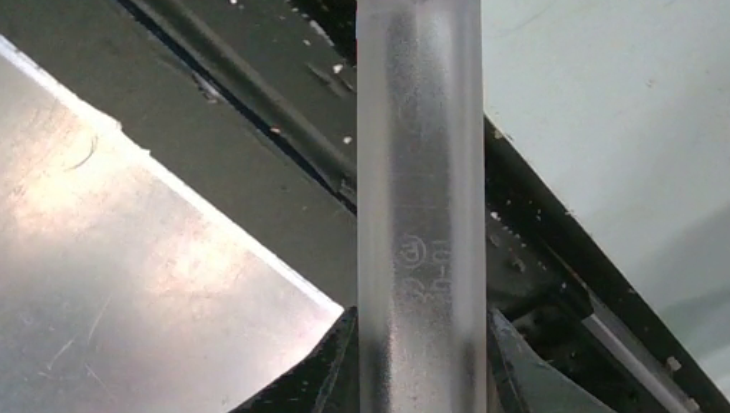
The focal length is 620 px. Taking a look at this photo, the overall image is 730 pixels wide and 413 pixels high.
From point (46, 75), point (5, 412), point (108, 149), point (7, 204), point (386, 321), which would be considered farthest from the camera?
point (5, 412)

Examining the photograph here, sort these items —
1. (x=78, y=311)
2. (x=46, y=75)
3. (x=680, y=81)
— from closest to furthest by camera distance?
(x=680, y=81) → (x=46, y=75) → (x=78, y=311)

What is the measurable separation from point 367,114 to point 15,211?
33.6 centimetres

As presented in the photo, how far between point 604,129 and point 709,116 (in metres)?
0.051

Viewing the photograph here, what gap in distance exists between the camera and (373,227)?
0.113 meters

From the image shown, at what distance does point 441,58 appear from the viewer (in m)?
0.115

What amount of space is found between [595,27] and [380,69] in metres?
0.200

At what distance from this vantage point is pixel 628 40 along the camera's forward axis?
279mm

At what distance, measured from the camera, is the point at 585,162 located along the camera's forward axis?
318 mm

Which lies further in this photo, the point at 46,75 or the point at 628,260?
the point at 628,260

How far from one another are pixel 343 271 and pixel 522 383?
28.5 centimetres

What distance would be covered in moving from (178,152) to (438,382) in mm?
264

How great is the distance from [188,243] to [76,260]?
77 mm

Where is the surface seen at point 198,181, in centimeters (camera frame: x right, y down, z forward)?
(-8.9, -1.3, 35.0)

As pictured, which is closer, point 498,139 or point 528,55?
point 528,55

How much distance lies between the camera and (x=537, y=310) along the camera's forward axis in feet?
1.218

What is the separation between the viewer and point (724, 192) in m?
0.316

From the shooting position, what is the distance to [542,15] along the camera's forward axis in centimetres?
27.9

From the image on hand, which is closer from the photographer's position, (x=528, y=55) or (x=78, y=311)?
(x=528, y=55)

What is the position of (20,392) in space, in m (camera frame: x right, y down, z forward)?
(-0.261, 0.143, 0.489)

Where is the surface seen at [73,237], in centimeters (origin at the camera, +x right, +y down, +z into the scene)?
(-17.3, 1.9, 38.8)

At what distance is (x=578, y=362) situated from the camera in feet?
1.265

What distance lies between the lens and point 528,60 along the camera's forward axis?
29.2 centimetres
